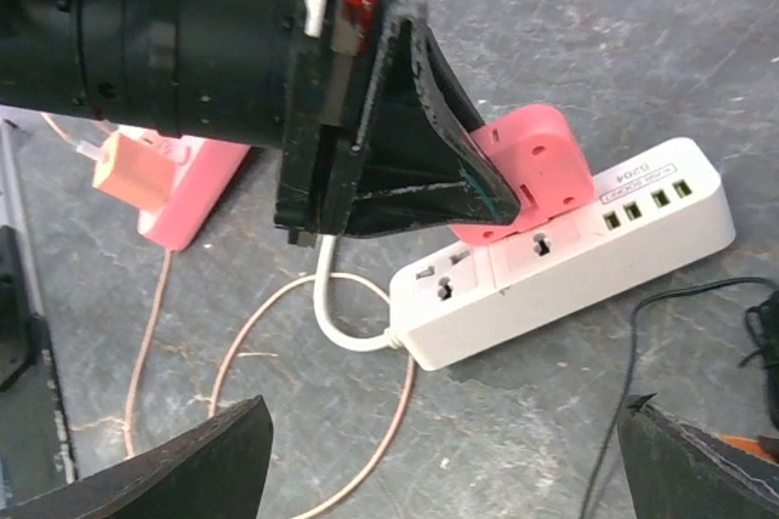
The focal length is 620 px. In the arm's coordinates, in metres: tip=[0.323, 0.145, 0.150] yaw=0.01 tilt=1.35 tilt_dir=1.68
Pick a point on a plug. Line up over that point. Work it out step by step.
Plug: pixel (533, 160)
Spot straight below the gripper: (582, 509)
Offset right in the picture ≈ 0.011 m (measured parallel to the ground, though from here the point appears left of the landing spot)
Offset up in the picture ≈ 0.123 m
Picture right, in the arm's axes = (cos(yaw), sin(yaw)) = (cos(0.01), sin(0.01)) = (1.000, 0.010)
Picture up, in the arm's axes = (-sin(yaw), cos(yaw)) = (-0.010, 1.000)
Move = offset right × picture right + offset up × picture up = 0.011 × (1.000, 0.010) + 0.123 × (-0.010, 1.000) = (0.010, 0.123) m
New position = tip + move = (0.323, 0.145) + (0.010, 0.123) = (0.333, 0.268) m
Distance to move = √(0.010² + 0.123²) = 0.123 m
Lined up already (within 0.02 m)? 0.123 ≥ 0.02, so no
